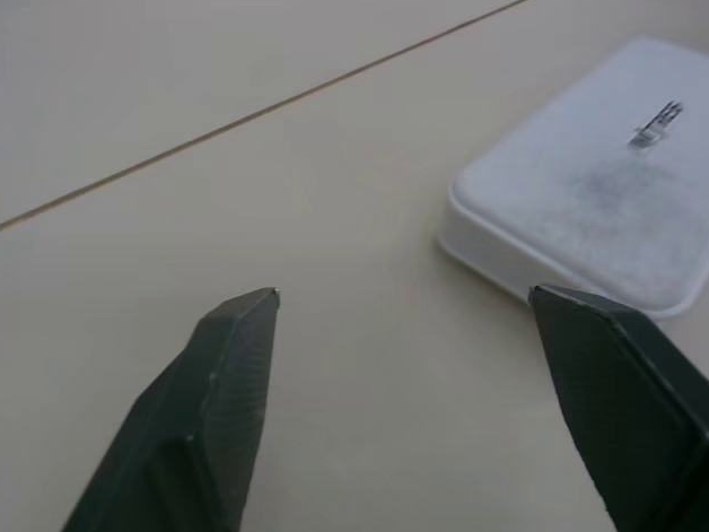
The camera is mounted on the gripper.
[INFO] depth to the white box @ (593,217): 14.6 cm
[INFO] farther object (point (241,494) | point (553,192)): point (553,192)
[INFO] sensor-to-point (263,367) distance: 8.4 cm
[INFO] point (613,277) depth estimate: 13.2 cm
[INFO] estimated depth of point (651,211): 14.7 cm
